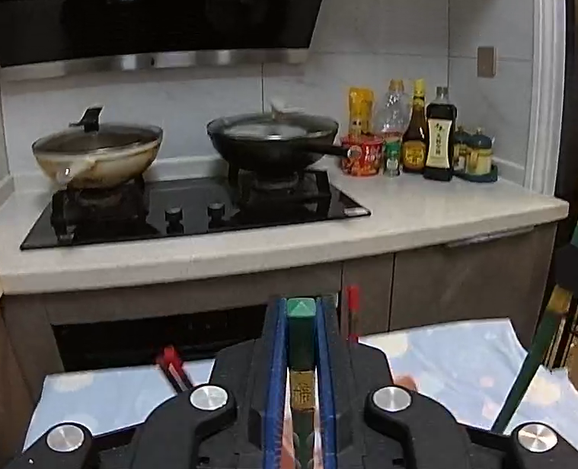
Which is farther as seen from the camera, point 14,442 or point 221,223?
point 221,223

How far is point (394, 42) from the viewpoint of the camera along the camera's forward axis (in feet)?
4.593

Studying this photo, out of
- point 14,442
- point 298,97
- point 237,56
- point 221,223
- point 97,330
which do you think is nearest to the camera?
point 14,442

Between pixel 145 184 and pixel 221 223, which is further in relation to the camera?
pixel 145 184

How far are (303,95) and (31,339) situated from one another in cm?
101.4

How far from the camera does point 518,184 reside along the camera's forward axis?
48.45 inches

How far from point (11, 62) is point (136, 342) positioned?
819mm

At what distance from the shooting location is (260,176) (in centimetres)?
113.9

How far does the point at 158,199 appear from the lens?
1.143 m

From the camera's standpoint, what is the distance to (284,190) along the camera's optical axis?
112.0cm

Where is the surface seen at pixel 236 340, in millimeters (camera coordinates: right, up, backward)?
(-106, -217, -934)

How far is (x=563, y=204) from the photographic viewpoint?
3.505ft

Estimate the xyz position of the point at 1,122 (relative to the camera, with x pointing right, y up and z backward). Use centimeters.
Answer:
(-82.6, 29.9, -113.5)

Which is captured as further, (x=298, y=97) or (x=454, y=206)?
(x=298, y=97)

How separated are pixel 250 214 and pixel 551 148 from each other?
0.804 metres

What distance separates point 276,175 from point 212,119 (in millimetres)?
338

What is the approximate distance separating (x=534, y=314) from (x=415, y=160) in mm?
577

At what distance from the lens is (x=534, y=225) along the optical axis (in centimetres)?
106.1

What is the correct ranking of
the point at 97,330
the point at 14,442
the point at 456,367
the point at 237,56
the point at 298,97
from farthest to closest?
the point at 298,97 → the point at 237,56 → the point at 97,330 → the point at 14,442 → the point at 456,367

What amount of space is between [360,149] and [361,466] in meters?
1.288

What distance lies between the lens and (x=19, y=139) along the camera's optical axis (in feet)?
3.899

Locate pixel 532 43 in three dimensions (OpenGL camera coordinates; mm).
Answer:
(661, 504, -1069)

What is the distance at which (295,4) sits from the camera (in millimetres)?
1135
